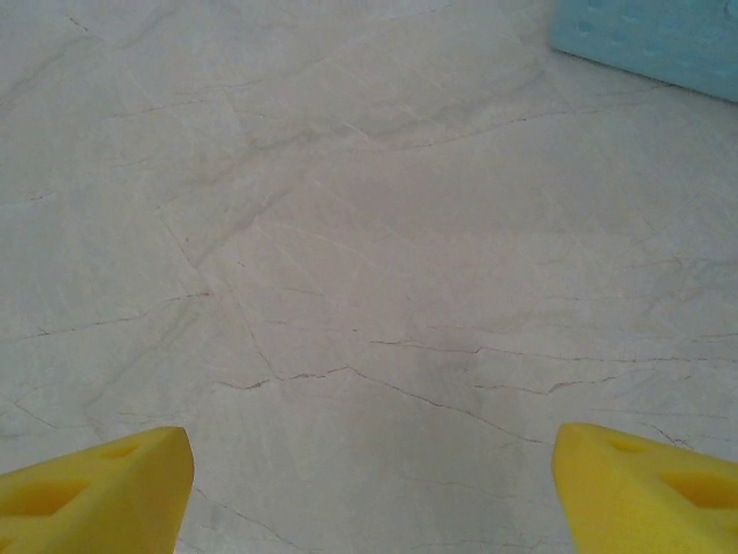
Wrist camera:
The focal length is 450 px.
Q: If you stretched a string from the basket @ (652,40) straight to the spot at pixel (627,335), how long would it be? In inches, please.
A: 4.9 inches
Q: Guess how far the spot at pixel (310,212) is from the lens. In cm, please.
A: 23.0 centimeters
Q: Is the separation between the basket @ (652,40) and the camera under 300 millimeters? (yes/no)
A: Yes
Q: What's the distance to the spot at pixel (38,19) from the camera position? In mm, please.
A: 285 millimeters
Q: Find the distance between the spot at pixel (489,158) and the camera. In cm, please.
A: 22.0 centimeters
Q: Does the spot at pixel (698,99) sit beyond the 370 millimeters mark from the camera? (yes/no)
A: No
